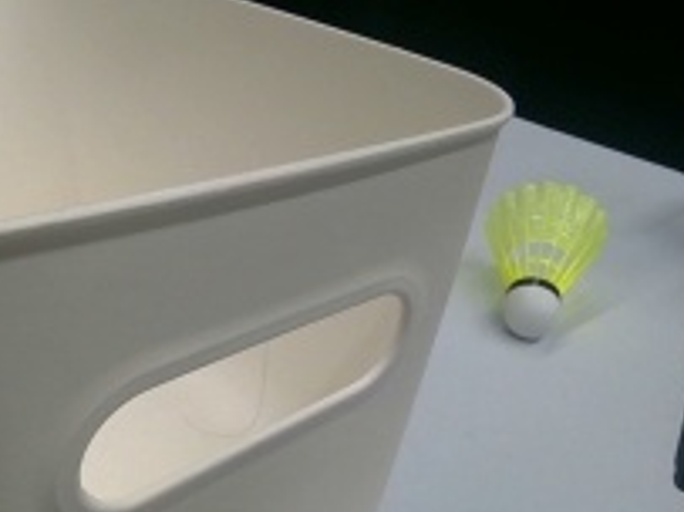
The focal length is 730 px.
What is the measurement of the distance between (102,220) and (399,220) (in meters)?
0.07

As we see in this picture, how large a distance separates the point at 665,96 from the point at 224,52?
604 millimetres

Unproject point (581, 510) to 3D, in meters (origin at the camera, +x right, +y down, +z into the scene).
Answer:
(0.089, 0.096, 0.281)

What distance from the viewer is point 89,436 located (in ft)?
0.38

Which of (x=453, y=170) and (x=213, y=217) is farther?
(x=453, y=170)

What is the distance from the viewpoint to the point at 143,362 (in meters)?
0.12

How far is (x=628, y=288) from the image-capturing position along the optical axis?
0.46m

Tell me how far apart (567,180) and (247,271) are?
532mm

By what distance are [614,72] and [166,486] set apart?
74.8 centimetres

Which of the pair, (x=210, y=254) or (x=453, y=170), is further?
(x=453, y=170)

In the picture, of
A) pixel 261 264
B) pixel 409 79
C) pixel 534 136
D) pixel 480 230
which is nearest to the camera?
pixel 261 264

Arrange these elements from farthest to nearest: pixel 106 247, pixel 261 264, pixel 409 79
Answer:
pixel 409 79 → pixel 261 264 → pixel 106 247

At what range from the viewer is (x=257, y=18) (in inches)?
9.84

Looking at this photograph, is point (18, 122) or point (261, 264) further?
point (18, 122)

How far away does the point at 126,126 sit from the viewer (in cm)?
31.3

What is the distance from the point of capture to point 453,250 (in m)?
0.18

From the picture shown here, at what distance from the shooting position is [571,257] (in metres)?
0.39

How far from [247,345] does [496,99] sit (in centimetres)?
9.5

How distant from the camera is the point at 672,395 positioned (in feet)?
1.19

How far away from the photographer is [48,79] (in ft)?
1.08

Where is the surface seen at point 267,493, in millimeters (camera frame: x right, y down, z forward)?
(-18, 55, 167)

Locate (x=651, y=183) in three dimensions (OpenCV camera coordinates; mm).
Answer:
(252, -59, 638)

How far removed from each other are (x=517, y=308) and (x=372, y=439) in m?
0.19
